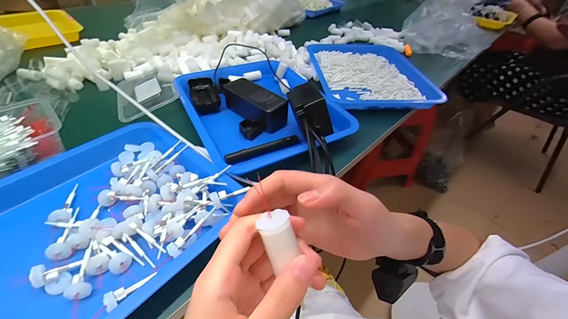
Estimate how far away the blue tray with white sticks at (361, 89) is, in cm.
63.1
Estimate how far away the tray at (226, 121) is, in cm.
46.5
